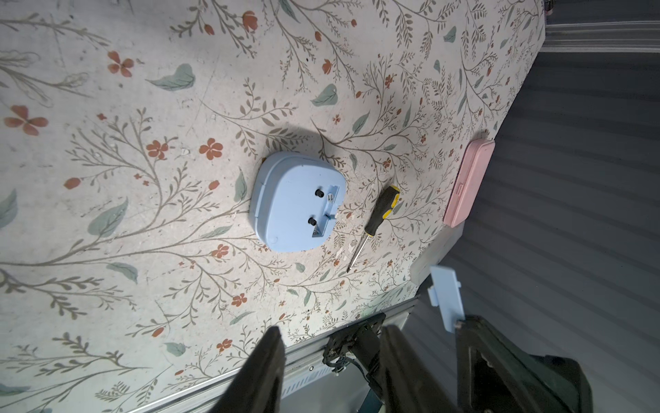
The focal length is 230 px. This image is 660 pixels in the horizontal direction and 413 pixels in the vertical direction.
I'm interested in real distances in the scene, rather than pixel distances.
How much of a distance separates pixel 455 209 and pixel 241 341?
51.1 centimetres

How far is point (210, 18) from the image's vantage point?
154 mm

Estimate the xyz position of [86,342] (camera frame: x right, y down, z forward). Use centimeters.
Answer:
(-19.4, 10.2, 18.5)

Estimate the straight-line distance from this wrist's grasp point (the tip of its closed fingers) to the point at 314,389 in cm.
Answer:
50.8

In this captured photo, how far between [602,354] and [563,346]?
0.183 ft

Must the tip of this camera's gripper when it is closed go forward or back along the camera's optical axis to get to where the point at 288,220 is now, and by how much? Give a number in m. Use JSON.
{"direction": "forward", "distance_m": 0.122}

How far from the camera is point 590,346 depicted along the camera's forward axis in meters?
0.478

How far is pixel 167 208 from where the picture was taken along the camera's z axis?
7.21 inches

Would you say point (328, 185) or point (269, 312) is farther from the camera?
point (269, 312)

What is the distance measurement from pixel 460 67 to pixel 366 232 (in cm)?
28.4

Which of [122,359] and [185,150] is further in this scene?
[122,359]

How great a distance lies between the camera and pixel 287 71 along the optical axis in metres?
0.199

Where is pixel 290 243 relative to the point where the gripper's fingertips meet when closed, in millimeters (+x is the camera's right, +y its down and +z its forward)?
(-39, -16, 135)

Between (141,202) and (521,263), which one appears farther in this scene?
(521,263)

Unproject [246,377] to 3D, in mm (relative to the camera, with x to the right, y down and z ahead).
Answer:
(-24, 47, 67)

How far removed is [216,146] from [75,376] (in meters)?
0.210

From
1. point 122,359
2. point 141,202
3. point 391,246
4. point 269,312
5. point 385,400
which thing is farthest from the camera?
point 391,246

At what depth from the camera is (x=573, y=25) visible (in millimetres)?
519

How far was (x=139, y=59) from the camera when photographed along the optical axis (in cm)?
14.1

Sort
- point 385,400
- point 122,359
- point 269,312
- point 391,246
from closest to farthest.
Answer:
point 385,400, point 122,359, point 269,312, point 391,246

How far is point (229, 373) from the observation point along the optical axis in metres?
0.309

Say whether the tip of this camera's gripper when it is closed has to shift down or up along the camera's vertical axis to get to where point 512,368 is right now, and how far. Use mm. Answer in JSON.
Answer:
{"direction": "down", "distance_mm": 39}

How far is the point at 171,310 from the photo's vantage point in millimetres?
220

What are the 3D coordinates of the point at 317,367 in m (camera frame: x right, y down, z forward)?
(-0.023, 0.300, 0.462)

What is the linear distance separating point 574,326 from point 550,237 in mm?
180

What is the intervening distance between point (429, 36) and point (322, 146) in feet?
0.645

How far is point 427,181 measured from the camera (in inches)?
17.79
